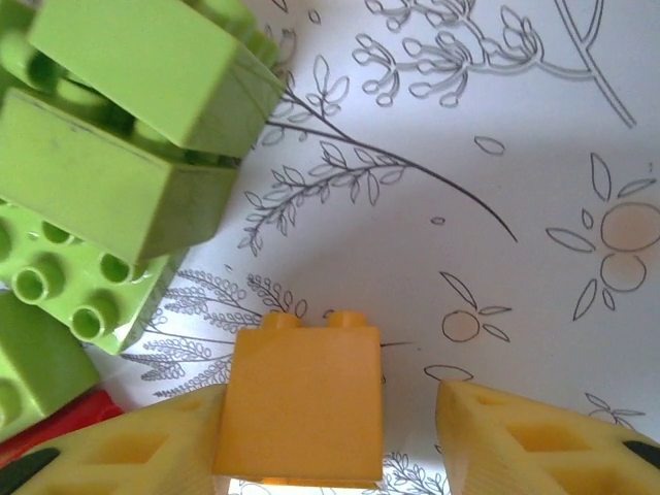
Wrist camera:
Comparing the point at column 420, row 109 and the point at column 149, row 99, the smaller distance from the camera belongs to the point at column 149, row 99.
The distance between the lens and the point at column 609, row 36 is 8cm.
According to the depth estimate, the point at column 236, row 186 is 10cm from the camera.
